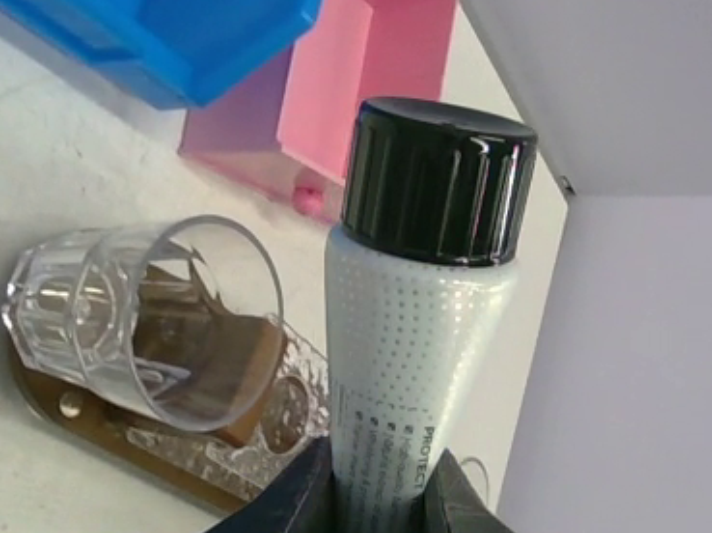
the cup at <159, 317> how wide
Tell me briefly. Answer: About 6.8 cm across.
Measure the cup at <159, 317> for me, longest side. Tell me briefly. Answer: around 11.4 cm
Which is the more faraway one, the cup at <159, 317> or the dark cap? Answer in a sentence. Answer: It would be the cup.
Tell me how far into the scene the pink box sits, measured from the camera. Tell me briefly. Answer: Looks like 38.0 cm.
